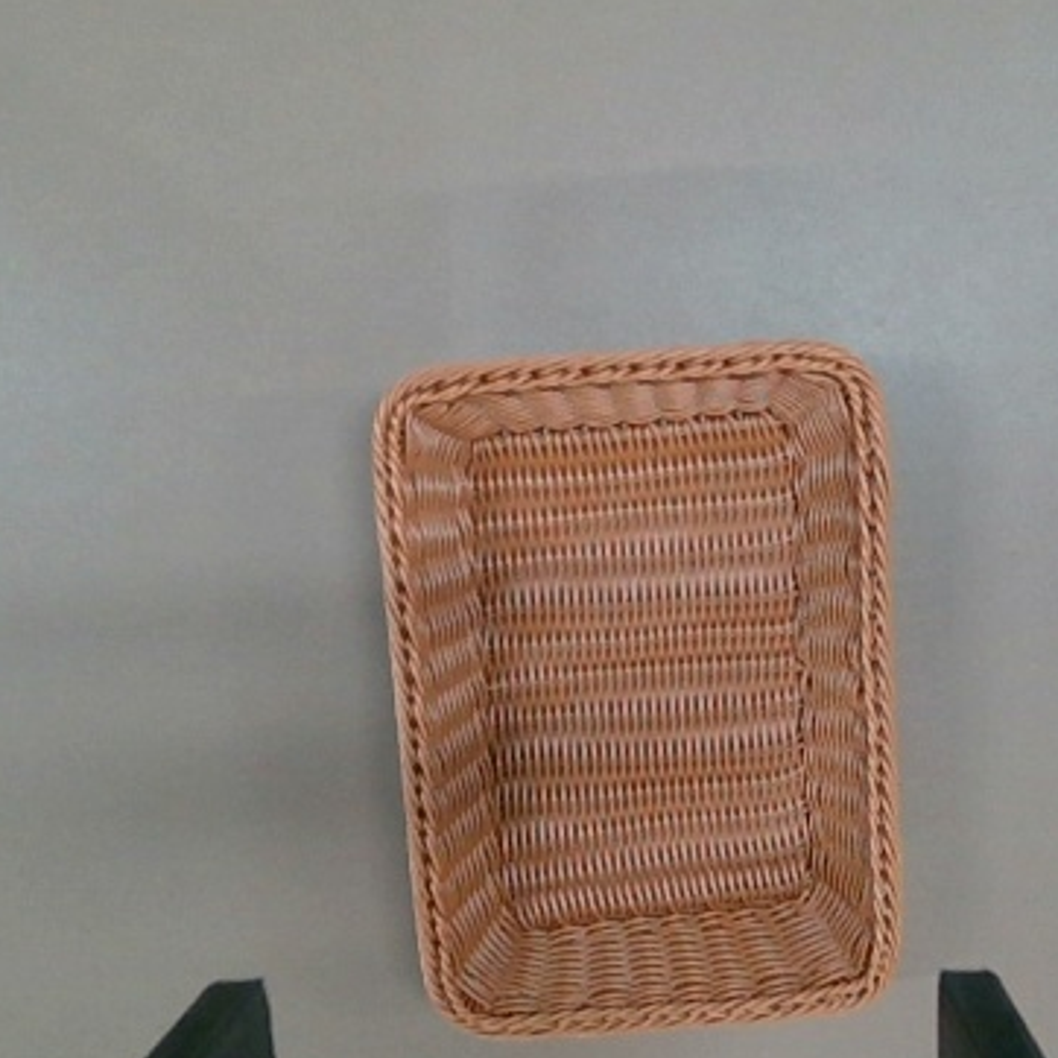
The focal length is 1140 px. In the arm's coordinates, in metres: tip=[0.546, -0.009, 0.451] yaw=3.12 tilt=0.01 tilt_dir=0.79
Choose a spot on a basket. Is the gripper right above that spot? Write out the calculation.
Basket: at (638, 542)
Going straight down, the gripper lands at: (660, 594)
Offset right in the picture ≈ -0.011 m
Offset up in the picture ≈ 0.028 m
Picture right, in the arm's axes = (cos(yaw), sin(yaw)) = (cos(3.12), sin(3.12)) = (-1.000, 0.022)
Picture up, in the arm's axes = (-sin(yaw), cos(yaw)) = (-0.022, -1.000)
Move = offset right * picture right + offset up * picture up = -0.011 * (-1.000, 0.022) + 0.028 * (-0.022, -1.000) = (0.010, -0.028) m
Goal = tip + move = (0.546, -0.009) + (0.010, -0.028) = (0.556, -0.037) m
Distance to move = sqrt(0.010^2 + (-0.028)^2) = 0.030 m
Lined up (within 0.02 m)? 0.030 >= 0.02, so no
